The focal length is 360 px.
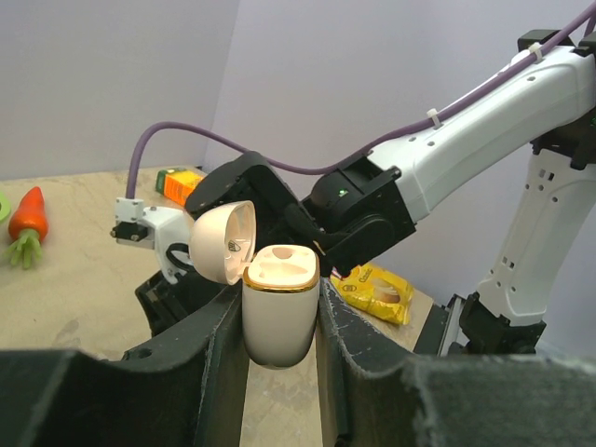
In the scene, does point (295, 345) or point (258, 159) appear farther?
point (258, 159)

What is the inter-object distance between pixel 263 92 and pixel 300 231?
70.8 centimetres

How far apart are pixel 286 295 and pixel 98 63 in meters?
0.743

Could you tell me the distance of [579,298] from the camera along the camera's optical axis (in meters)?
0.663

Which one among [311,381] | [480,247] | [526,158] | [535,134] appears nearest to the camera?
[535,134]

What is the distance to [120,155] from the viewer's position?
0.783 meters

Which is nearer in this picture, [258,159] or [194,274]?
[258,159]

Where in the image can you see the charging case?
[279,321]

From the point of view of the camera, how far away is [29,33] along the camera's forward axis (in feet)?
1.815

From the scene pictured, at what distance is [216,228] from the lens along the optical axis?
0.101 metres

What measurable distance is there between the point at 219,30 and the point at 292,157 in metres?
0.347

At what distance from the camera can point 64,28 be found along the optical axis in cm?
58.8

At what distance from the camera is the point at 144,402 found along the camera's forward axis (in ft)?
0.156

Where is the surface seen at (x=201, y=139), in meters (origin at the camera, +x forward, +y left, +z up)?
(0.976, 0.276, 0.235)

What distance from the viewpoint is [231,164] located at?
271 millimetres

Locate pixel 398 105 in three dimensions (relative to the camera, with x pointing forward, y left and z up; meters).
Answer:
(0.747, -0.194, 0.249)

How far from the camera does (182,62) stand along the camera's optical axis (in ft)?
2.657

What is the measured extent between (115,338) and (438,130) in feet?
1.283
